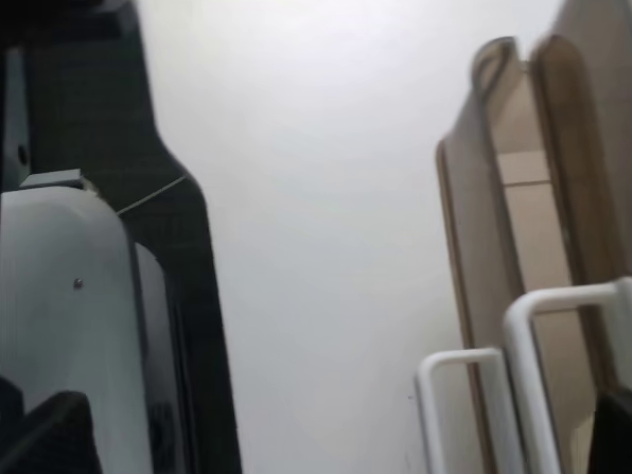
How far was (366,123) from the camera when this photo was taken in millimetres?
448

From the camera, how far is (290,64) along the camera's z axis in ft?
1.495

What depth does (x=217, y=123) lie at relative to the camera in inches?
17.50

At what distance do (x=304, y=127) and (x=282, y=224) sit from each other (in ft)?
0.230

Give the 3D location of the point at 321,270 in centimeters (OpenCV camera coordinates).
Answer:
(0.4, 2.2, 42.5)

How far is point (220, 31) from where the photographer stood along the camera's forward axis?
0.459m

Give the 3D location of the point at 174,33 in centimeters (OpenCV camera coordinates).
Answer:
(-9.9, -14.2, 45.8)

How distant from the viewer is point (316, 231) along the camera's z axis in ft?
1.413

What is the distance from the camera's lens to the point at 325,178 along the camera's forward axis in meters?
0.439

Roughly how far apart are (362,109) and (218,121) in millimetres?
99

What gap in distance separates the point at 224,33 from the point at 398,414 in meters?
0.285

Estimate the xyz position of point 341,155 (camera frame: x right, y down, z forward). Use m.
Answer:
(0.018, -0.056, 0.442)

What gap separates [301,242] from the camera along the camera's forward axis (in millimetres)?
429

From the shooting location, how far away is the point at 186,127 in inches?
17.44

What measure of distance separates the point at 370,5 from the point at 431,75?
0.068 m

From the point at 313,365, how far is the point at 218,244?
0.328 ft

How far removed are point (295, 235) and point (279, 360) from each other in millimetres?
82

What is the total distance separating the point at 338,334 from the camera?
41.6cm
